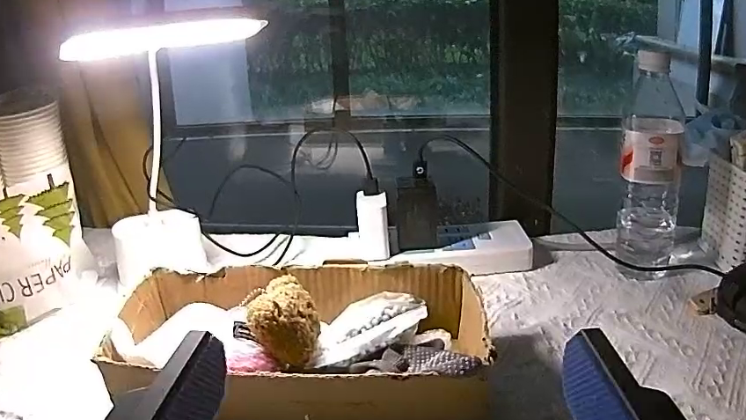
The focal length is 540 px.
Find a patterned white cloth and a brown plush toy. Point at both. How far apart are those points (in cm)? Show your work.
Patterned white cloth: pixel (372, 323), depth ≈ 35.6 cm
Brown plush toy: pixel (281, 319), depth ≈ 33.5 cm
Gap in the image plane ≈ 5.8 cm
Depth gap = 35.6 - 33.5 = 2.1 cm
Straight-line distance = √(gap in the image plane² + depth gap²) = √(5.8² + 2.1²) = 6.2 cm
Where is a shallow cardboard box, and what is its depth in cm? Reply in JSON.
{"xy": [348, 405], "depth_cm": 31.2}
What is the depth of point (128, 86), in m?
0.55
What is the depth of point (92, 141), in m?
0.56
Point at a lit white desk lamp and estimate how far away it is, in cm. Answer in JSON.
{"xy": [160, 36], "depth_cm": 35.1}
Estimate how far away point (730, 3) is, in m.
1.87
